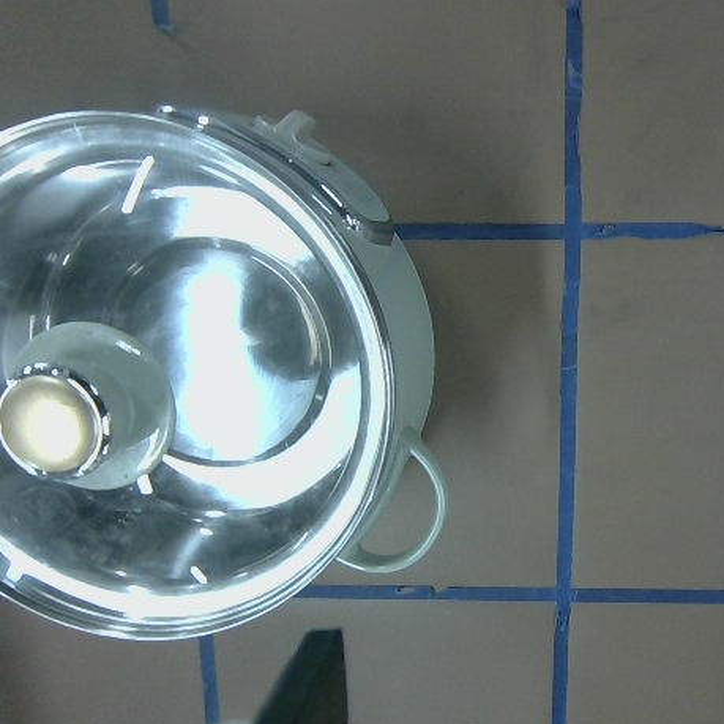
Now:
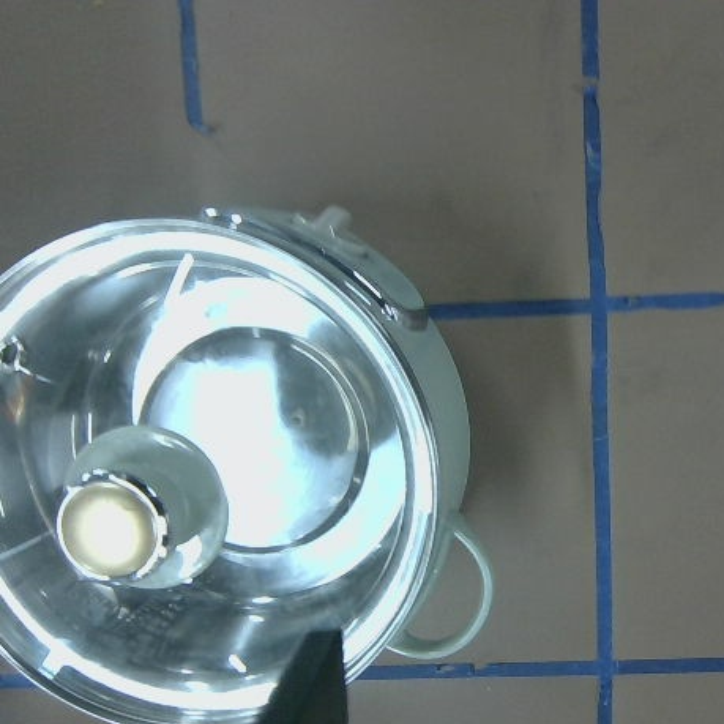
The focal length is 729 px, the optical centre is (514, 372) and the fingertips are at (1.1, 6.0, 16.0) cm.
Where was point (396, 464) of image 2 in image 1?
[355, 380]
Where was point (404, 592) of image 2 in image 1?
[355, 506]
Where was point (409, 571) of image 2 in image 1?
[361, 486]
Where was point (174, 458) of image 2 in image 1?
[122, 359]
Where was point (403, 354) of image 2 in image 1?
[361, 265]
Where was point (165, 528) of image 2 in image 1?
[106, 428]
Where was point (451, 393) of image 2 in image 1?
[416, 314]
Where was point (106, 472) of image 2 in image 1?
[48, 366]
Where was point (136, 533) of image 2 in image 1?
[77, 431]
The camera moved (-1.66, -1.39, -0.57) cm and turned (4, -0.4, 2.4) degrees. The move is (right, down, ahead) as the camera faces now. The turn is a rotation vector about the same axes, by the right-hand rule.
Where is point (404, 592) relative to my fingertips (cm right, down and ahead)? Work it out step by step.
In image 1: (355, 506)
Lens distortion: small
Without the rotation = (355, 506) rotated by (-4, 0.4, -2.4) degrees = (365, 566)
Shift in x = 365 − 404 = -39 px
Pixels from centre = 365 − 514 = -149 px
Depth = (focal length × move right − pixels from centre × move ahead) ÷ shift = (729 × (-1.66) − (-149) × (-0.57)) ÷ (-39) = (-1210.14 − 84.93) ÷ (-39) = -1295.07 ÷ (-39) = 33.2 cm
Right of the camera = (x − centre x) × depth ÷ focal length = (404 − 514) × 33.2 ÷ 729 = -5.0 cm
Down from the camera = (y − centre y) × depth ÷ focal length = (592 − 372) × 33.2 ÷ 729 = 10.0 cm
Offset = (right, down, depth) − fingertips = (-5.0, 10.0, 33.2) − (1.1, 6.0, 16.0) = (-6.1, 4.0, 17.2) cm
Between the fingers? no
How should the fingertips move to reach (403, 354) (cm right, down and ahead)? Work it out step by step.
In image 1: (361, 265)
Lens distortion: small
Without the rotation = (361, 265) rotated by (-4, 0.4, -2.4) degrees = (364, 323)
Shift in x = 364 − 403 = -39 px
Pixels from centre = 364 − 514 = -150 px
Depth = (focal length × move right − pixels from centre × move ahead) ÷ shift = (729 × (-1.66) − (-150) × (-0.57)) ÷ (-39) = (-1210.14 − 85.5) ÷ (-39) = -1295.64 ÷ (-39) = 33.2 cm
Right of the camera = (x − centre x) × depth ÷ focal length = (403 − 514) × 33.2 ÷ 729 = -5.1 cm
Down from the camera = (y − centre y) × depth ÷ focal length = (354 − 372) × 33.2 ÷ 729 = -0.8 cm
Offset = (right, down, depth) − fingertips = (-5.1, -0.8, 33.2) − (1.1, 6.0, 16.0) = (-6.2, -6.8, 17.2) cm
Between the fingers? no
